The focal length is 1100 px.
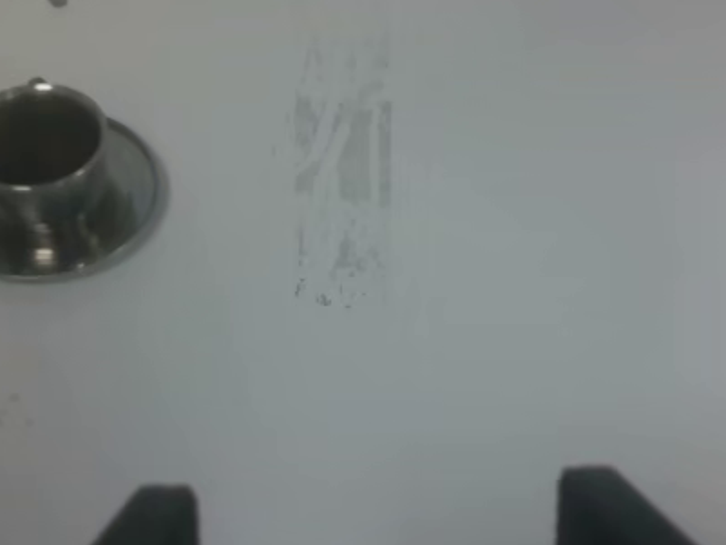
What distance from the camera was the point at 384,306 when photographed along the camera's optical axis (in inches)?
17.96

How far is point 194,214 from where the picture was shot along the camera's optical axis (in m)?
0.478

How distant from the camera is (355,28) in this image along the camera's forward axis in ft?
1.835

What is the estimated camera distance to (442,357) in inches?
17.46

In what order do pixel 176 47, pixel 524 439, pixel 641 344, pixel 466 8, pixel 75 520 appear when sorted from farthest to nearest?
pixel 466 8 → pixel 176 47 → pixel 641 344 → pixel 524 439 → pixel 75 520

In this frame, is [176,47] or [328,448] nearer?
[328,448]

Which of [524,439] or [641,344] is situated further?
[641,344]

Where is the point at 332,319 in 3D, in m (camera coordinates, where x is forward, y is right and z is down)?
(0.450, -0.013, 0.019)

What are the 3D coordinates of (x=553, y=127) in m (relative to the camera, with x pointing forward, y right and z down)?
(0.528, 0.090, -0.069)

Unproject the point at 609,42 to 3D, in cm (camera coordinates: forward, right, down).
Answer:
(56.8, 12.6, -11.8)

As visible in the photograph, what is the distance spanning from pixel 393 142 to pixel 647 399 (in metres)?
0.164

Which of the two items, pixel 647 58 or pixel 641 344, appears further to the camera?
pixel 647 58

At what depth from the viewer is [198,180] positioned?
0.489 metres

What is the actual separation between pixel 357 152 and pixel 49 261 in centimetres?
14.8

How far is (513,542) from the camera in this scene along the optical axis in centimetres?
39.9

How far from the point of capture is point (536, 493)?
1.351 ft

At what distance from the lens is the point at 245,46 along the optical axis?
544 mm

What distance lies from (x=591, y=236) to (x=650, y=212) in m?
0.033

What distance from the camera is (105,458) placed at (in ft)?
1.328

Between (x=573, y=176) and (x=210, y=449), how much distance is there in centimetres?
21.3

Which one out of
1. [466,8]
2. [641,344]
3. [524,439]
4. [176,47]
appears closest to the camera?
[524,439]

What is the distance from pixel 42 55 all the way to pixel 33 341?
0.546ft

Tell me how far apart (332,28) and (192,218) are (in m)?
0.142
